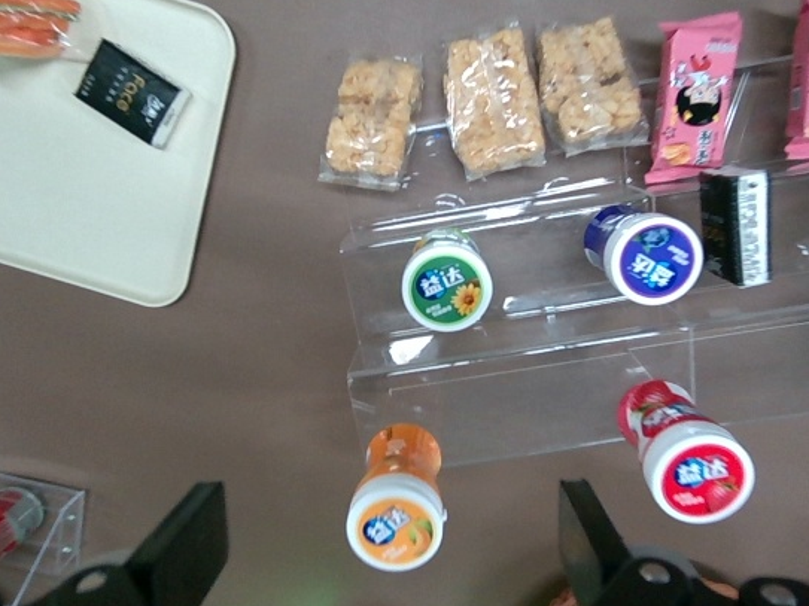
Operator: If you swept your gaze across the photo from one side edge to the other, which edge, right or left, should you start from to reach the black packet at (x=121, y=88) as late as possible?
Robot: Right.
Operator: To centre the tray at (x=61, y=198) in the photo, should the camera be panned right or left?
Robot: Left.
